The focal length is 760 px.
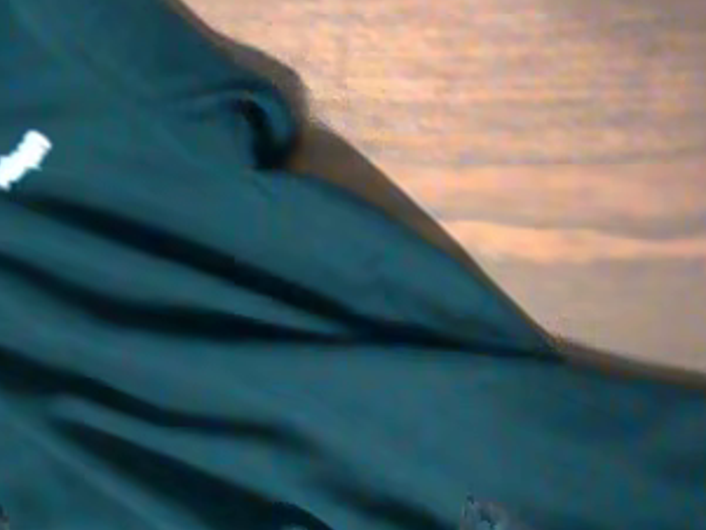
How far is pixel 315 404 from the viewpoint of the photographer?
384 mm

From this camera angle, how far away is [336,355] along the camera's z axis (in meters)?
0.383

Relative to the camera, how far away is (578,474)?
1.229 feet

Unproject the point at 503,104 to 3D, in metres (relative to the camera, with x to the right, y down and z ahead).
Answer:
(0.069, -0.076, 0.378)

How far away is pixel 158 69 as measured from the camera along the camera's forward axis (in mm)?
388

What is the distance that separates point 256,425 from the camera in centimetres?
38.7

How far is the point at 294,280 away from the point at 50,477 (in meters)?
0.174

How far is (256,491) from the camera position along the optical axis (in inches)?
15.23

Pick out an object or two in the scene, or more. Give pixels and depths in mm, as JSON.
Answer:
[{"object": "whole shirt", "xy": [186, 381], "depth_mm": 389}]

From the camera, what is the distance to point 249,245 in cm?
38.6

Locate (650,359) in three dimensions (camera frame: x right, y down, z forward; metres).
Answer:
(0.134, 0.044, 0.374)

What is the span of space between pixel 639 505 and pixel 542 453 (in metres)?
0.047

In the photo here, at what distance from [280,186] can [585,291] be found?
153mm

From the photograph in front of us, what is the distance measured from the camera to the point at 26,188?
1.296ft

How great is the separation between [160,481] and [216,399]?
0.053m
